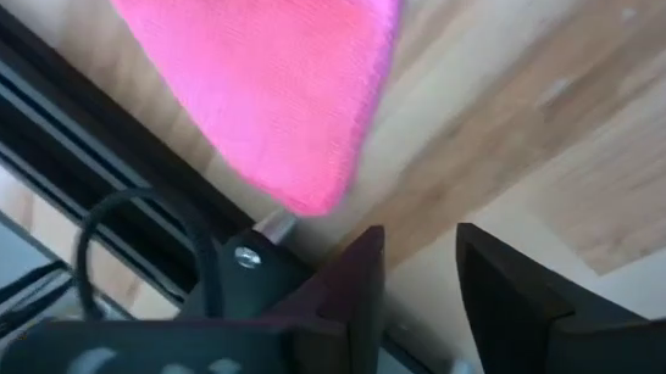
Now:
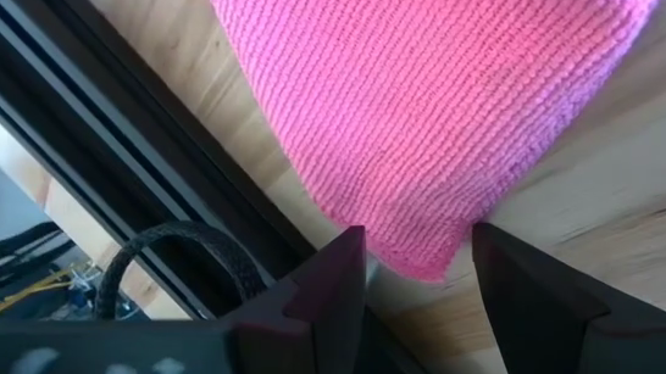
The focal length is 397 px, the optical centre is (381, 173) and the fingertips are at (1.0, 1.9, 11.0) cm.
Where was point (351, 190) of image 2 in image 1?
[260, 158]
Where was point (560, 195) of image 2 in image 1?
[394, 132]
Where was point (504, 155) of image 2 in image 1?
[347, 110]
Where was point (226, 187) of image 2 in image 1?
[170, 173]
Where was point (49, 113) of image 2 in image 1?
[23, 136]
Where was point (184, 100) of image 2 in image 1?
[128, 109]
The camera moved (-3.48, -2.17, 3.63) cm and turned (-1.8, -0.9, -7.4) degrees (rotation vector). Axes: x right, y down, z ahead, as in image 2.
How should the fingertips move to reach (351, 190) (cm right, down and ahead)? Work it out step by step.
Match in image 1: (260, 158)
Lens distortion: small
With the camera's turn undone = (260, 158) rotated by (1.8, 0.9, 7.4) degrees = (270, 131)
Disparity in x = 270 − 351 = -81 px
Pixels from centre = 270 − 381 = -111 px
Depth = (focal length × move right − pixels from centre × move ahead) / disparity = (397 × (-3.48) − (-111) × 3.63) / (-81) = (-1381.56 − (-402.93)) / (-81) = -978.63 / (-81) = 12.1 cm
Right of the camera = (x − centre x) × depth / focal length = (351 − 381) × 12.1 / 397 = -0.9 cm
Down from the camera = (y − centre y) × depth / focal length = (190 − 173) × 12.1 / 397 = 0.5 cm
From the fingertips = (right, down, depth) − fingertips = (-0.9, 0.5, 12.1) − (1.0, 1.9, 11.0) = (-1.9, -1.4, 1.1) cm
If I closed now, would that point be between the fingertips? no
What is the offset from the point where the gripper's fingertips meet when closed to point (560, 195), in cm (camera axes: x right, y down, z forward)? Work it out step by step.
Match in image 1: (394, 132)
Lens distortion: small
With the camera's turn undone = (394, 132) rotated by (1.8, 0.9, 7.4) degrees = (406, 122)
Disparity in x = 406 − 560 = -154 px
Pixels from centre = 406 − 381 = 25 px
Depth = (focal length × move right − pixels from centre × move ahead) / disparity = (397 × (-3.48) − 25 × 3.63) / (-154) = (-1381.56 − 90.75) / (-154) = -1472.31 / (-154) = 9.6 cm
Right of the camera = (x − centre x) × depth / focal length = (560 − 381) × 9.6 / 397 = 4.3 cm
Down from the camera = (y − centre y) × depth / focal length = (195 − 173) × 9.6 / 397 = 0.5 cm
From the fingertips = (right, down, depth) − fingertips = (4.3, 0.5, 9.6) − (1.0, 1.9, 11.0) = (3.3, -1.4, -1.4) cm
If I closed now, would that point be between the fingertips? maybe
